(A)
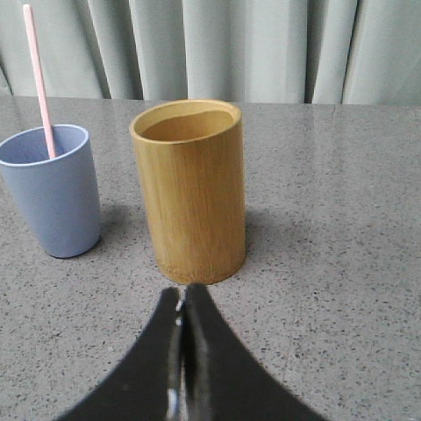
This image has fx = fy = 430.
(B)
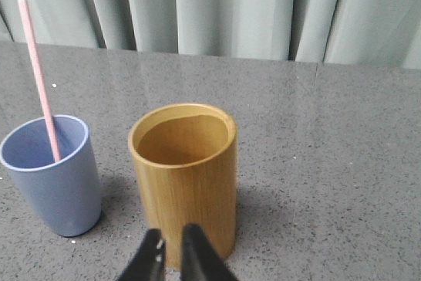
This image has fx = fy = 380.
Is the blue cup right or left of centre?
Left.

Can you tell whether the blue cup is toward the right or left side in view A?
Left.

